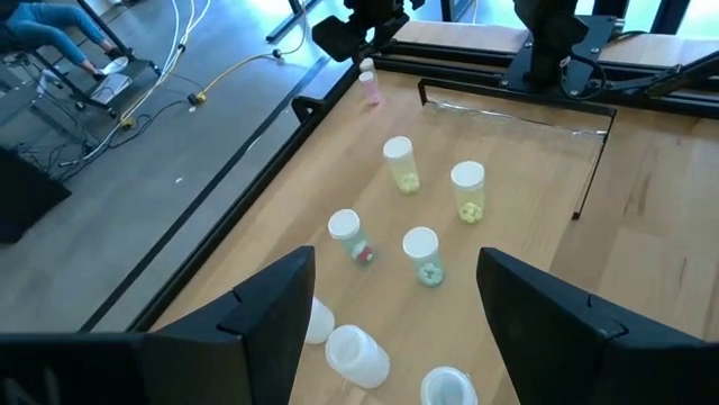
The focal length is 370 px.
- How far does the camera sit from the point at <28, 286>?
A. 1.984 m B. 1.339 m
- A
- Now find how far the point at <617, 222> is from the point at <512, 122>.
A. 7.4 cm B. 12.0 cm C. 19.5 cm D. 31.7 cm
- C
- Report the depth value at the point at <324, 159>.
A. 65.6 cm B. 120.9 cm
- A
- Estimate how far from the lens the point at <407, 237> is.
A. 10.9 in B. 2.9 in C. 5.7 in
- A
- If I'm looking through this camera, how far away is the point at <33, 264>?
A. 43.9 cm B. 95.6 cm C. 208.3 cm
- C
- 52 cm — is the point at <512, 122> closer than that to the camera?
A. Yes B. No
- A
